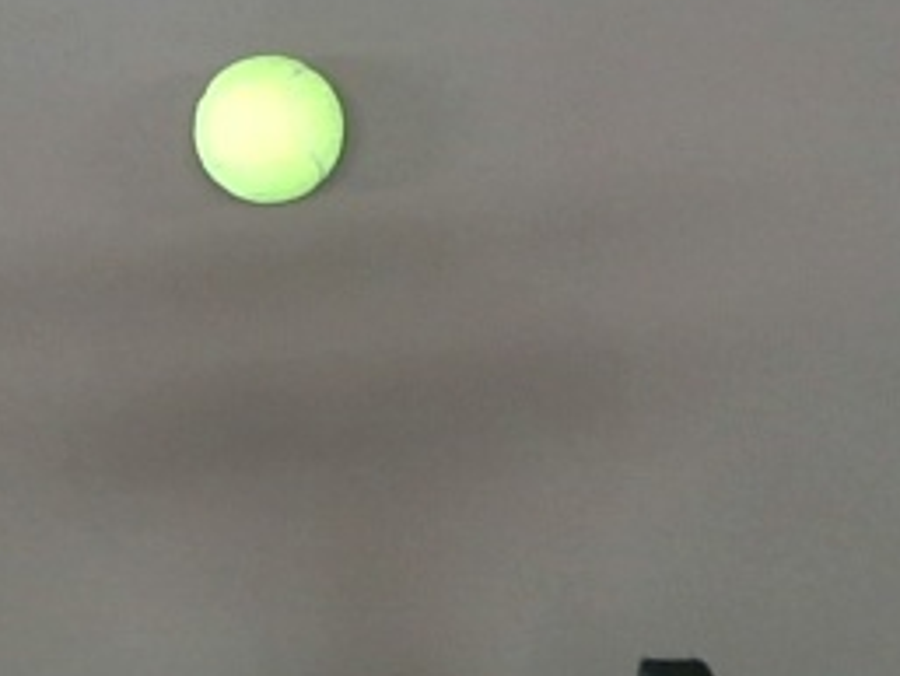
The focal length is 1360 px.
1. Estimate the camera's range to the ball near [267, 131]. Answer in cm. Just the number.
59.0
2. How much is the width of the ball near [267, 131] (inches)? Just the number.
2.6
